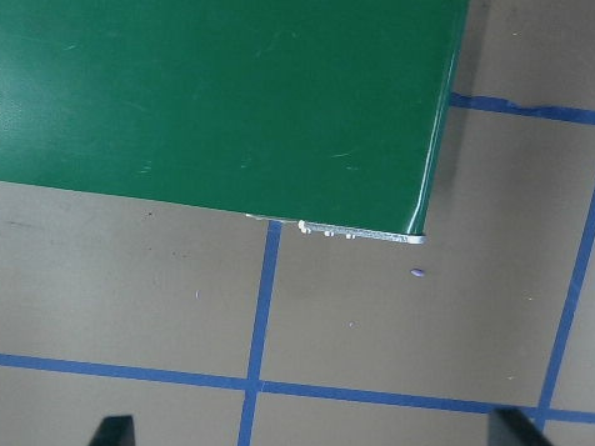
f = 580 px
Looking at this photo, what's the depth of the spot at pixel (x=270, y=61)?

0.342 m

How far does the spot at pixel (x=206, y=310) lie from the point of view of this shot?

0.443 m

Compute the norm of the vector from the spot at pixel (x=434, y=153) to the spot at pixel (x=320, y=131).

0.072 m

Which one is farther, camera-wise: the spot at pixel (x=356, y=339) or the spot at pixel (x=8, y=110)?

The spot at pixel (x=356, y=339)

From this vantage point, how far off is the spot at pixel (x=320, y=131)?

0.352 m

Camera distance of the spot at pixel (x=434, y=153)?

0.361 m

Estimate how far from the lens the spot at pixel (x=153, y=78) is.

0.339 m

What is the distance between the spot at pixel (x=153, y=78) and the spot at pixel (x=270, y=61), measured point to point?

0.071 m

